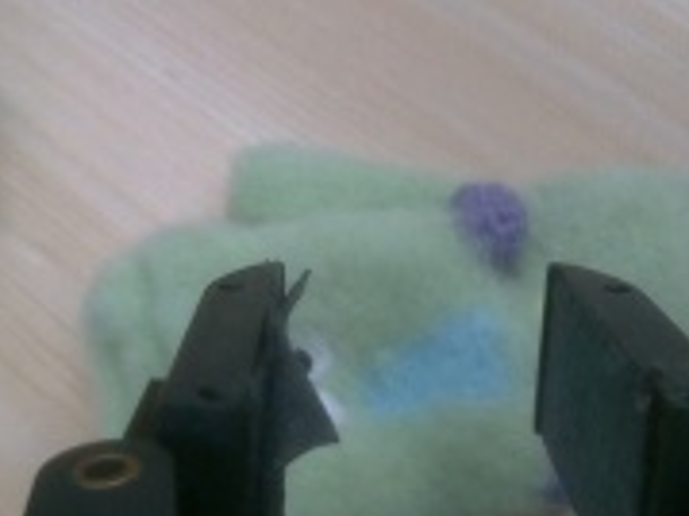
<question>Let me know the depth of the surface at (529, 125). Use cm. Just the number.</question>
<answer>17.7</answer>
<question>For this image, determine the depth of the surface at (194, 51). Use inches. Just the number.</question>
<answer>7.3</answer>
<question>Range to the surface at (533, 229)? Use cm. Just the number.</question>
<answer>15.7</answer>
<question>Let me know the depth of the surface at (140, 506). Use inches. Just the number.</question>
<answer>2.5</answer>
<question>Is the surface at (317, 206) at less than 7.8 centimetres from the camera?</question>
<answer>no</answer>
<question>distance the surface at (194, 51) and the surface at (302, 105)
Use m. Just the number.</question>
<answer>0.028</answer>
